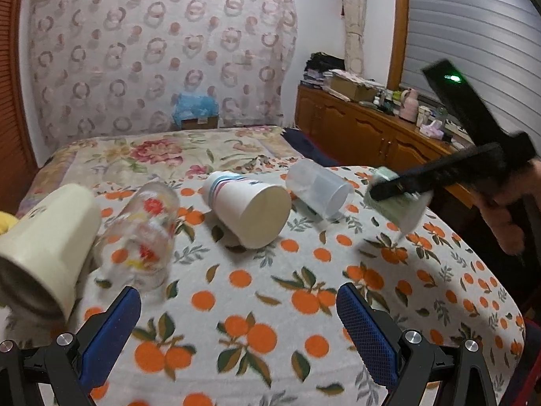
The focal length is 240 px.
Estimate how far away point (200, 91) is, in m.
1.870
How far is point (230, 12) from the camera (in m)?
1.479
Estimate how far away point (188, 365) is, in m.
0.154
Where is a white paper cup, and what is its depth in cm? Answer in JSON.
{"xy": [254, 209], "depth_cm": 22.6}
